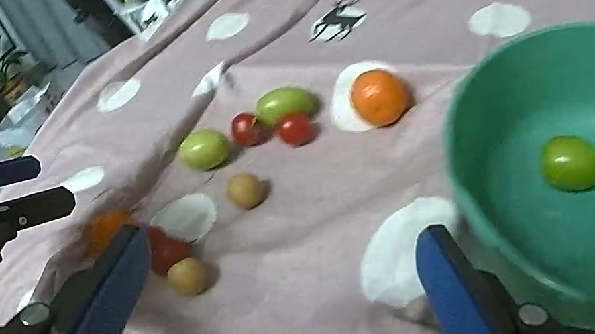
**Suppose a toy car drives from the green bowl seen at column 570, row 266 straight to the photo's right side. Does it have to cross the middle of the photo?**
No.

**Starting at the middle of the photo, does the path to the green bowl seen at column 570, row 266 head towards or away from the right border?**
Towards.

